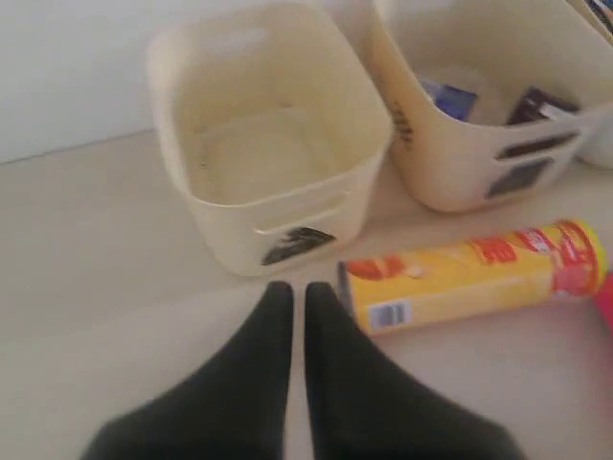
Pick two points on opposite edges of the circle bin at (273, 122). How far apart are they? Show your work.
Actual size ~ 19.7 cm
Edges: (170, 175), (372, 84)
Size in the image = sqrt((372 - 170)**2 + (175 - 84)**2) = 222 px
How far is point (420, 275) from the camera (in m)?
0.393
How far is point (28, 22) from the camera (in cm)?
46.1
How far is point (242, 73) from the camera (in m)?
0.570
